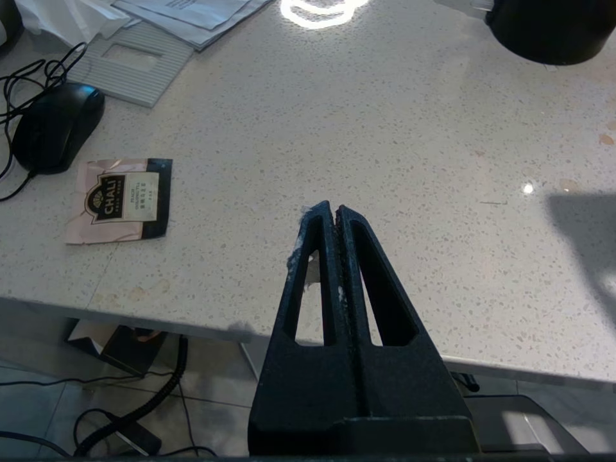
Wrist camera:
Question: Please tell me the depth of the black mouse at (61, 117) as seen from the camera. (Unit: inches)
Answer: ~16.1 in

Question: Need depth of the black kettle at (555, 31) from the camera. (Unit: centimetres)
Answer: ~45.1 cm

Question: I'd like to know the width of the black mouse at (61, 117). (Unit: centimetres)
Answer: ~6.3 cm

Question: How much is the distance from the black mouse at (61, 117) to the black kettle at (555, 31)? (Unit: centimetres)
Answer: ~52.2 cm

